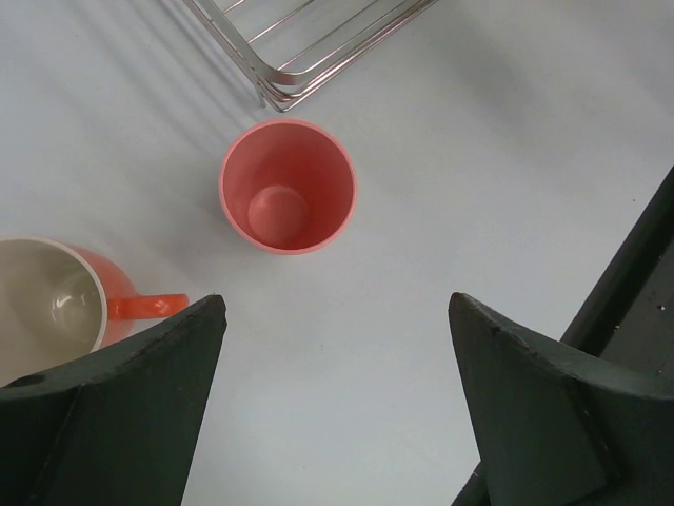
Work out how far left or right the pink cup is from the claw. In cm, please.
3.9cm left.
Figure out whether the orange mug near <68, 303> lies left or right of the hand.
Left, judging by the image.
